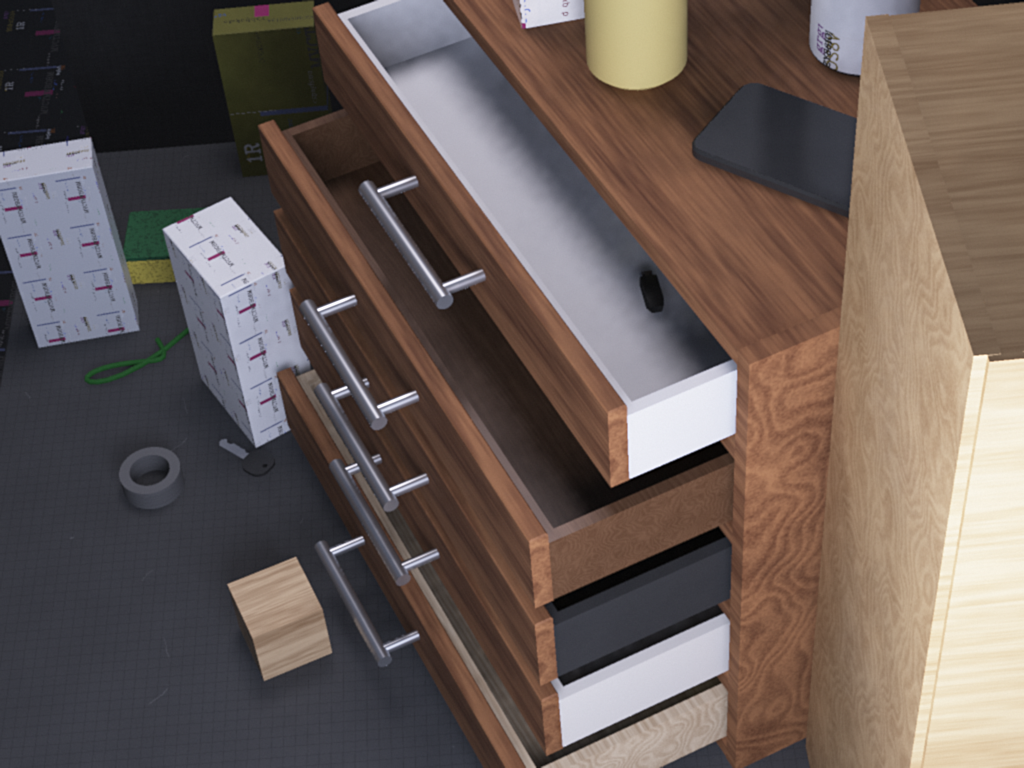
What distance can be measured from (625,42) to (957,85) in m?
0.348

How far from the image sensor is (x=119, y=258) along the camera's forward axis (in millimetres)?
1666

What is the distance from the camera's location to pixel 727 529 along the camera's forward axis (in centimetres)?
122.5

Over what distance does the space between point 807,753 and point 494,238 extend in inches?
17.93

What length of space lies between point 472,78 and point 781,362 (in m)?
0.394

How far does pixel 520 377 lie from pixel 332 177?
0.800 feet

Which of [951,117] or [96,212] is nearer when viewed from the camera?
[951,117]

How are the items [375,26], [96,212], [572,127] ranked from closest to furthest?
[572,127]
[375,26]
[96,212]

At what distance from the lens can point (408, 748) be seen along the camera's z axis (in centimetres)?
142.6

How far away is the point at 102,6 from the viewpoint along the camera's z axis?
81.03 inches

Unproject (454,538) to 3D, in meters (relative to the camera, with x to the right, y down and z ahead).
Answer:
(-0.037, 0.101, 1.314)

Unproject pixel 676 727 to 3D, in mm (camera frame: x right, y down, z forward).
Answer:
(111, 232, 1361)

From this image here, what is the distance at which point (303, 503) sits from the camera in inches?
62.35

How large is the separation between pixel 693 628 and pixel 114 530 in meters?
0.511

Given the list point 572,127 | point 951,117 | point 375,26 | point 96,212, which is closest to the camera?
point 951,117

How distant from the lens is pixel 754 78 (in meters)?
1.255

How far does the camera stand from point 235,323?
152.5 cm

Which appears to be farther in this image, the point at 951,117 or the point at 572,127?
the point at 572,127

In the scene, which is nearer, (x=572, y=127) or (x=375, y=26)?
(x=572, y=127)

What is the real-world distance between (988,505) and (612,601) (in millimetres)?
399

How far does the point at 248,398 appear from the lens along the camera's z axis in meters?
1.584

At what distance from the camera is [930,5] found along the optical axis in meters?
1.293

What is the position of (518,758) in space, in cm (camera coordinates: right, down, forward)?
(0.4, 24.6, 132.3)
